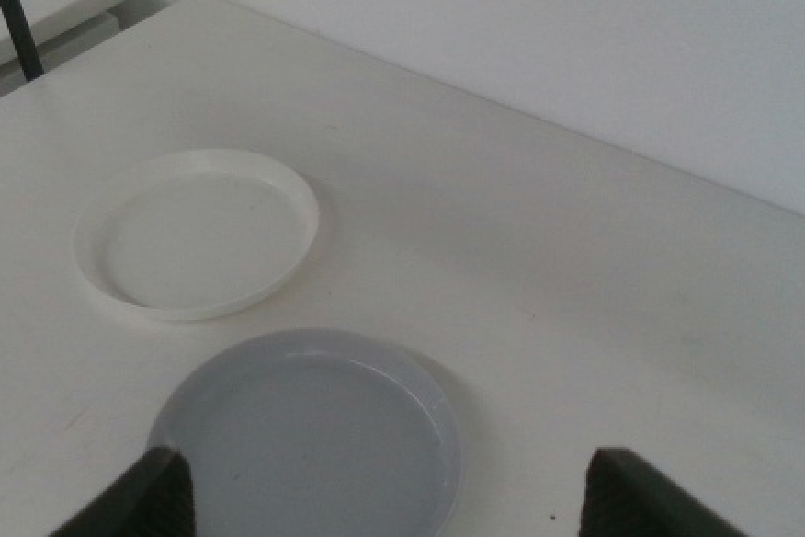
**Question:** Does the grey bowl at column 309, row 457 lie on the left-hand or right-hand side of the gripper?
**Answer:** Left

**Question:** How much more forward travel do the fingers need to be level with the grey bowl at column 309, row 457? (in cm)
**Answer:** 32.8 centimetres

